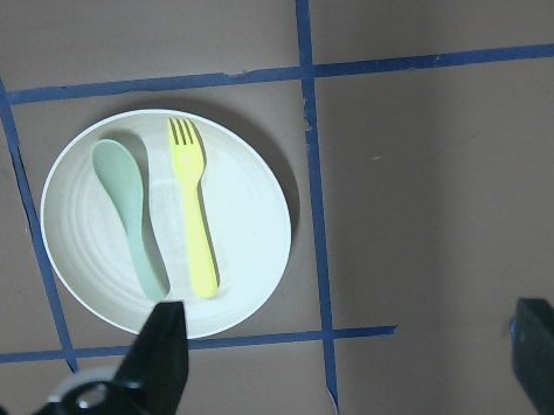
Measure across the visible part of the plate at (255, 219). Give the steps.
Real size ≈ 20.0 cm
Opposite edges: (40, 212), (290, 233)
Size in pixels = √((290 − 40)² + (233 − 212)²) = 251 px
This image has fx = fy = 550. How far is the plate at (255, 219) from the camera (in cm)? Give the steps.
Depth = focal length × real size / size in pixels = 550 × 20.0 / 251 = 43.8 cm
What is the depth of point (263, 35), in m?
0.409
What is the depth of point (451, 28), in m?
0.408
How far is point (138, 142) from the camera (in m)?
0.435
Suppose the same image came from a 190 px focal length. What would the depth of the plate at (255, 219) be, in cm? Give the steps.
Depth = focal length × real size / size in pixels = 190 × 20.0 / 251 = 15.1 cm
